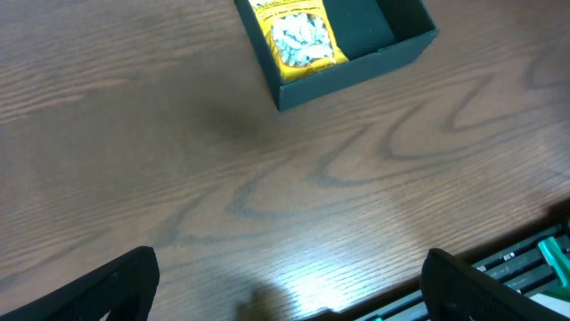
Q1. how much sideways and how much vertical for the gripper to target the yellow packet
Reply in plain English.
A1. The in-plane displacement between the gripper axis and the yellow packet amounts to 0.5 cm to the right and 7.3 cm up.

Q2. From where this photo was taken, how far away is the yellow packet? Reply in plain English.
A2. Measured from the camera, the yellow packet is 37.4 cm away.

